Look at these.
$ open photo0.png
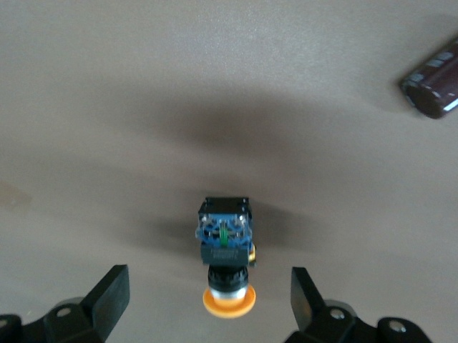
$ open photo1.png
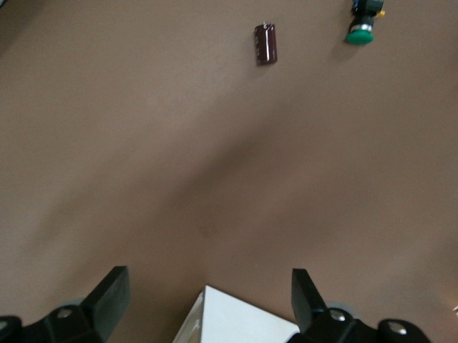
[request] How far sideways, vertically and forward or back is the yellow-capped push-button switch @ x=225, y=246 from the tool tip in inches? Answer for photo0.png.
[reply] right: 0.3 in; up: 0.4 in; forward: 0.7 in
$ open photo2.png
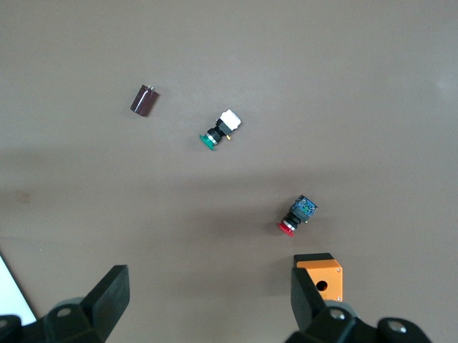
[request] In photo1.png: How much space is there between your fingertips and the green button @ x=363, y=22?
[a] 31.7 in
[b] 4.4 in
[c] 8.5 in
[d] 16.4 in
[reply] d
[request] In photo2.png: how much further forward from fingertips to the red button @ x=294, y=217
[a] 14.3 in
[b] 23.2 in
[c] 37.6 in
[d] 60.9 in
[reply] a
